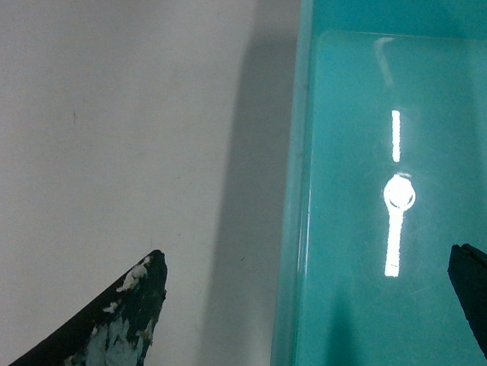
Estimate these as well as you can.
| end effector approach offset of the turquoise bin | 4.0 inches |
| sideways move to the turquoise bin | right by 2.7 inches |
